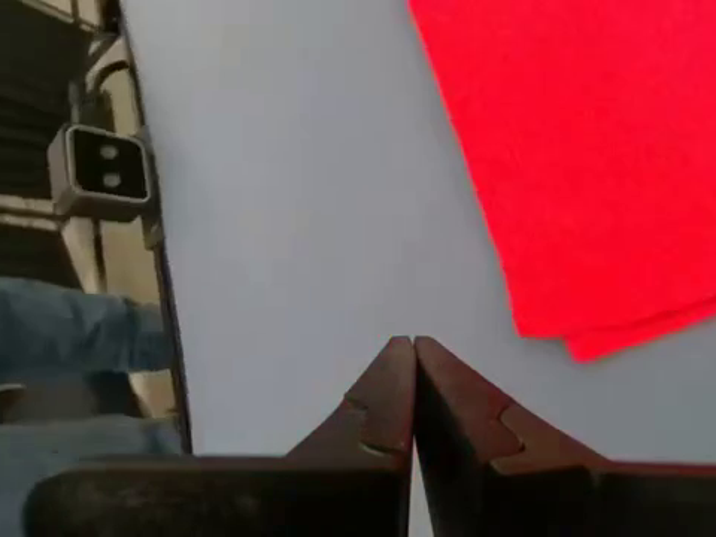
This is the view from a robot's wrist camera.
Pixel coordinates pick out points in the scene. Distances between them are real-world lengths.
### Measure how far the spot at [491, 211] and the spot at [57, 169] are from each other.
Around 9.6 inches, point to point.

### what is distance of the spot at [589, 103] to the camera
The depth is 6.0 inches.

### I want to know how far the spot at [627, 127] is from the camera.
I'd say 5.7 inches.

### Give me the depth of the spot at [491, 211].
Somewhere near 6.7 inches.

